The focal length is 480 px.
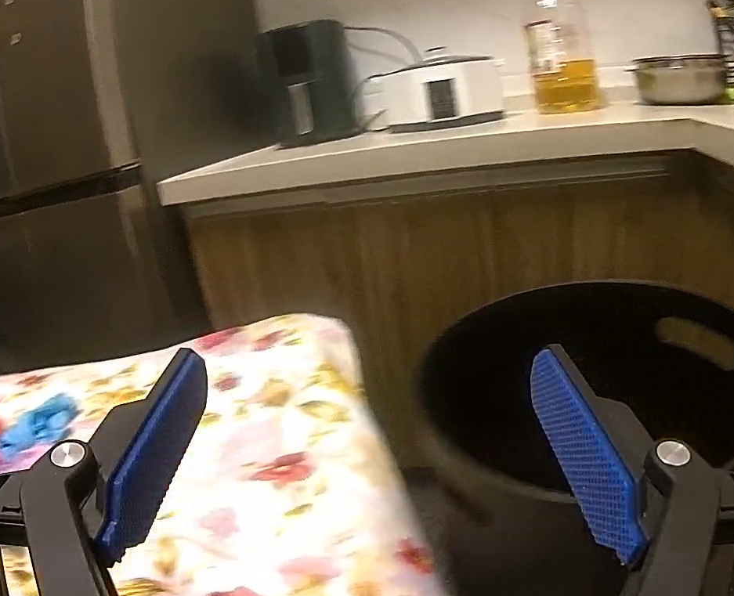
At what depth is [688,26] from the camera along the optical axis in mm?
937

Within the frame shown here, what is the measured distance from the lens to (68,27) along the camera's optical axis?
2.233 ft

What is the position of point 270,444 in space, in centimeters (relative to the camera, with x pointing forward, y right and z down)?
(36.4, -7.5, 11.6)

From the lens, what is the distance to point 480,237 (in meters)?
0.784

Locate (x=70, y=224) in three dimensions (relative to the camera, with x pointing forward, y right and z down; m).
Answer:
(0.861, -0.614, -0.134)

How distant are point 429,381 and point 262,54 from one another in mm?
1049

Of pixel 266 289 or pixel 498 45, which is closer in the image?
pixel 266 289

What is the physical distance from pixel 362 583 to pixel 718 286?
0.681 m

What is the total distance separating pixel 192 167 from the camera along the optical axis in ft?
3.277

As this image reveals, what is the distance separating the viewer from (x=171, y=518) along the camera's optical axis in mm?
284

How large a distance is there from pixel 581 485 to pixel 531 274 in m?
0.741

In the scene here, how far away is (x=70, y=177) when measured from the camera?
32.03 inches

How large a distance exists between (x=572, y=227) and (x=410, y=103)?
1.437 ft

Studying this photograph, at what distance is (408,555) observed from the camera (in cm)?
25.7

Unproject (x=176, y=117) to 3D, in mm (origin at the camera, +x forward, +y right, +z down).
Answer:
(936, -414, -379)

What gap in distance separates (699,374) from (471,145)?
518 mm

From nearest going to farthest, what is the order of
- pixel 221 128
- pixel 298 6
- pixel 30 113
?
pixel 30 113
pixel 221 128
pixel 298 6

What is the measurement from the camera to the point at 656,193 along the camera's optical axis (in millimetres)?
670

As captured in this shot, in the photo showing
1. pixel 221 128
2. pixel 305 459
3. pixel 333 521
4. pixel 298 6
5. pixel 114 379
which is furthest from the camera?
pixel 298 6

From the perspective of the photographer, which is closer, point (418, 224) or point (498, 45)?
point (418, 224)

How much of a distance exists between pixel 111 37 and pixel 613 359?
37.18 inches

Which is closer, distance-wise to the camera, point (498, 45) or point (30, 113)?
point (30, 113)

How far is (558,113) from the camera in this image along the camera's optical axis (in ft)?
2.866
